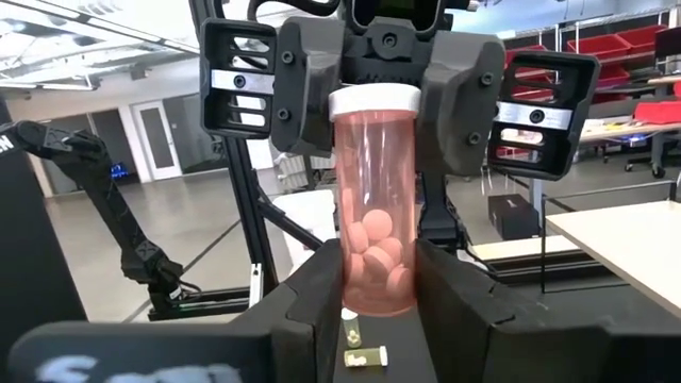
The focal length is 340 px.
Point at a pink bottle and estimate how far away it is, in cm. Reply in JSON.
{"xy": [372, 107], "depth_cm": 9.4}
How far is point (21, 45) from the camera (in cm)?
409.4
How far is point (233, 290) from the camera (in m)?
0.774
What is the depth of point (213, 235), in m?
3.668
